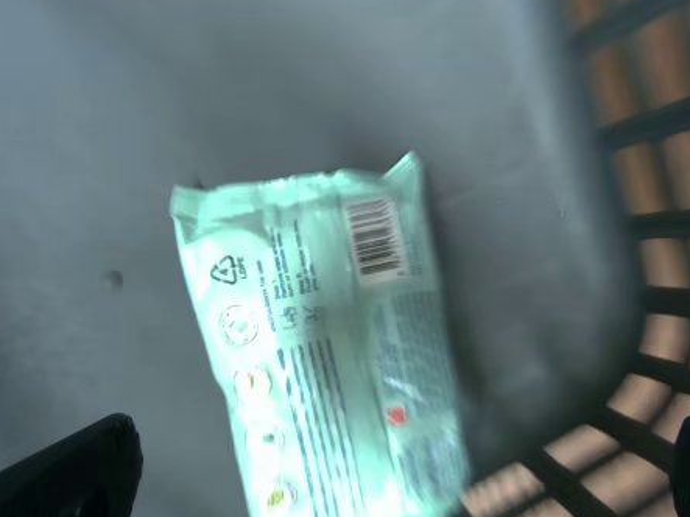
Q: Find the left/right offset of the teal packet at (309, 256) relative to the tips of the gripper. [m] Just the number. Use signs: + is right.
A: -0.028
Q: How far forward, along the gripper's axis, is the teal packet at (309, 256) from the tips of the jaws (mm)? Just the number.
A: 78
